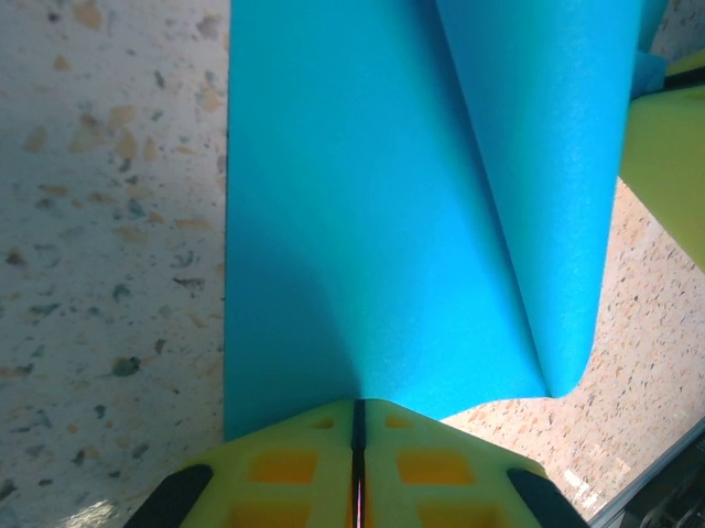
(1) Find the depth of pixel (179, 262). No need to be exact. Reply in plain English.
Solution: Close to 6 centimetres.
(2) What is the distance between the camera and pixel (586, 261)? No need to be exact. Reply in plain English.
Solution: I'd say 9 centimetres.
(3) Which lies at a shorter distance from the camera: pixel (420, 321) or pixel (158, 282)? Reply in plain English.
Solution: Pixel (158, 282) is closer.
